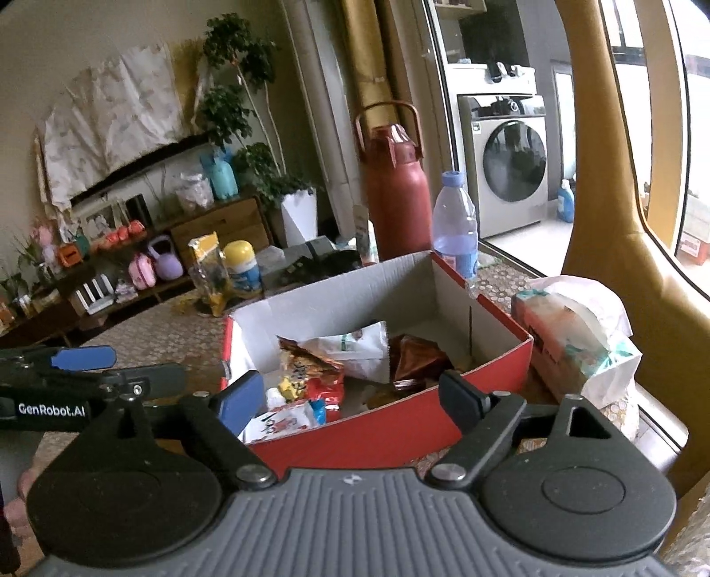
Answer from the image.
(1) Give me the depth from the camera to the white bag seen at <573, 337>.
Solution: Approx. 10.6in.
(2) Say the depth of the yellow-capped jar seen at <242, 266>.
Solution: Approx. 23.4in.
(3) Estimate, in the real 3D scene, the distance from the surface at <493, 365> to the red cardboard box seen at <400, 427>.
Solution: Approx. 3.4in.
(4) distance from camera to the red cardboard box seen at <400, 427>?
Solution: Approx. 9.7in.
